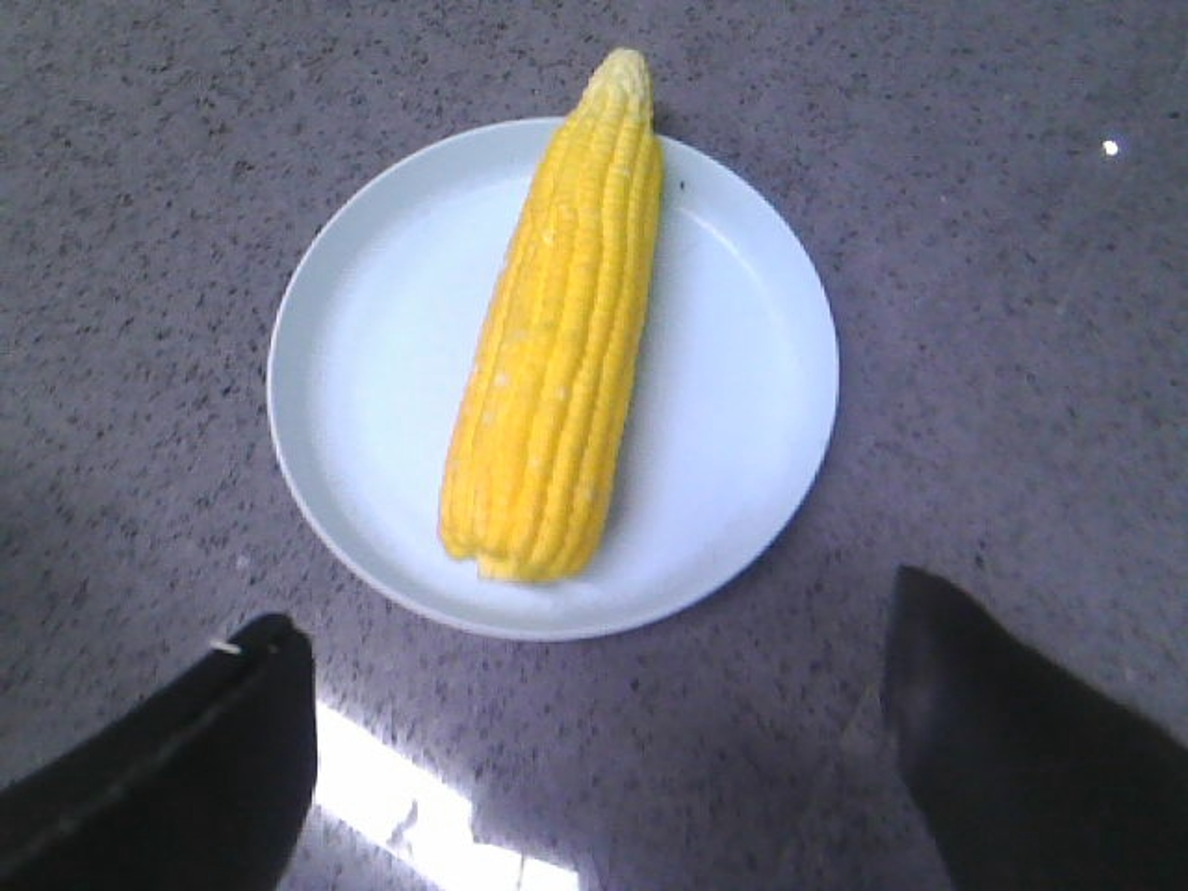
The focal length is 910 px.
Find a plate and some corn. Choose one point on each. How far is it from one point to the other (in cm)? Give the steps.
Plate: pixel (362, 355), depth ≈ 31.8 cm
Corn: pixel (554, 355), depth ≈ 26.8 cm
Difference across the image ≈ 6.8 cm
Depth difference = 31.8 − 26.8 = 5.0 cm
Total distance = √(difference across the image² + depth difference²) = √(6.8² + 5.0²) = 8.4 cm
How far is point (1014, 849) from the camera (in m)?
0.089
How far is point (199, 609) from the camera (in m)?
0.296
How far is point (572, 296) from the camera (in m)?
0.272
